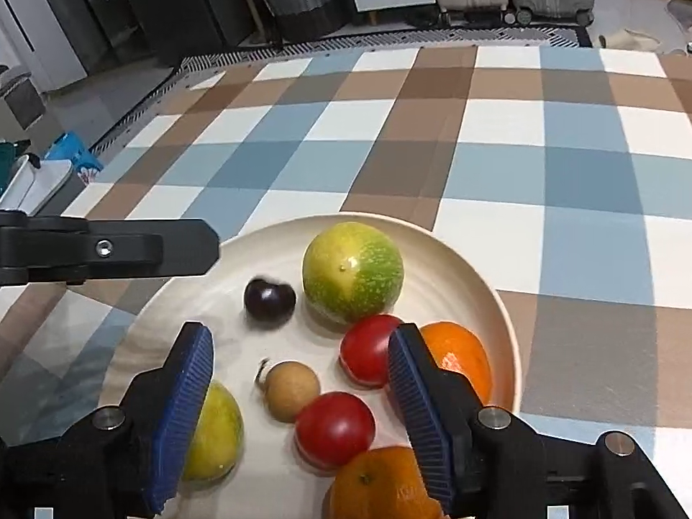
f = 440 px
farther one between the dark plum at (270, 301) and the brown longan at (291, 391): the dark plum
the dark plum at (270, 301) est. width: 2.6 cm
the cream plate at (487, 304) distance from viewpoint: 16.7 cm
